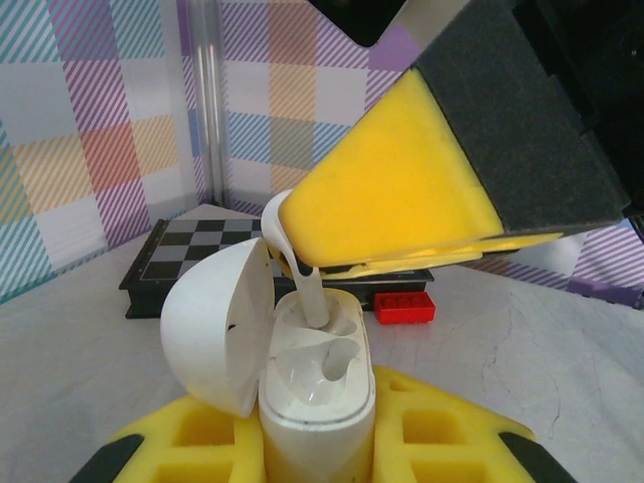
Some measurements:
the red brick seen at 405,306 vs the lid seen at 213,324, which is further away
the red brick
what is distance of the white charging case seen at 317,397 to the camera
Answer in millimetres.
approx. 64 millimetres
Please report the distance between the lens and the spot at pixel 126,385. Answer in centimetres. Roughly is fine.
approx. 36 centimetres
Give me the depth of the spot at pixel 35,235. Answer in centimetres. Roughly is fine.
approx. 51 centimetres
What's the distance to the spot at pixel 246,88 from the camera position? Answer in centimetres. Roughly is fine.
approx. 70 centimetres
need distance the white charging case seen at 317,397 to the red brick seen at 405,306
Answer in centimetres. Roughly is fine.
approx. 40 centimetres
